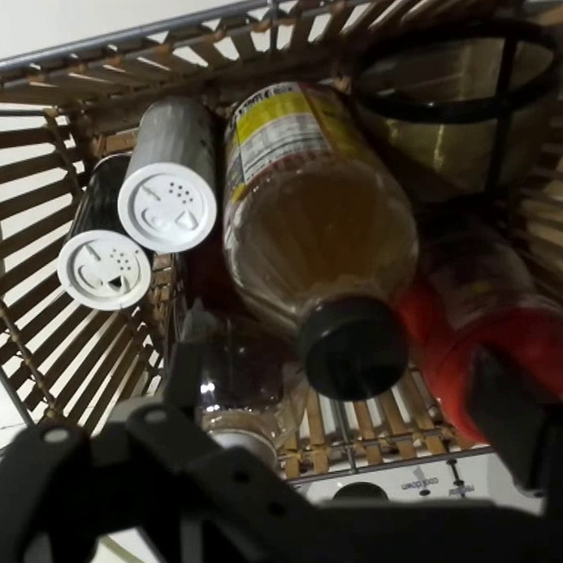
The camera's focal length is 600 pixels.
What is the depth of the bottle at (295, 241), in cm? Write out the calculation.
Physical span ≈ 6.8 cm
Opposite edges: (224, 241), (416, 241)
Apparent span = 416 - 224 = 192 px
Distance from the camera = focal length * physical span / apparent span = 600 * 6.8 / 192 = 21.2 cm
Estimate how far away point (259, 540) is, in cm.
8.0
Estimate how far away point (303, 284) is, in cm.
19.7
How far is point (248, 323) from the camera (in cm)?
23.7
